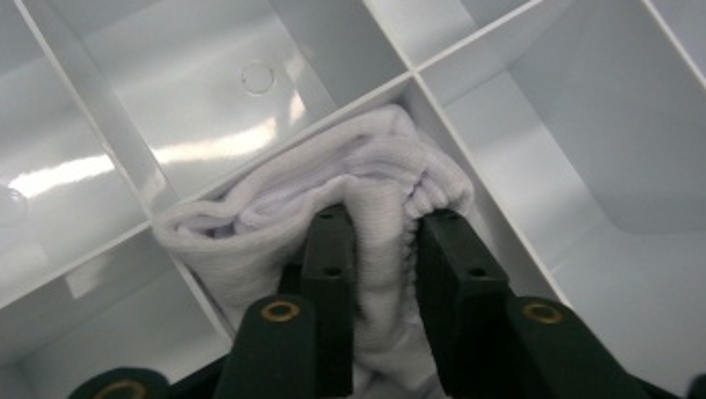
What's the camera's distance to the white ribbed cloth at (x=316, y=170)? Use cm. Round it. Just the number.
12
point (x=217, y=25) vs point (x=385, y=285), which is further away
point (x=217, y=25)
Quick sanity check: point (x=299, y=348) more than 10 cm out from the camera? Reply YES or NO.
NO.
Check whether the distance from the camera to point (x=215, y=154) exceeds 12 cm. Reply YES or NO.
YES.
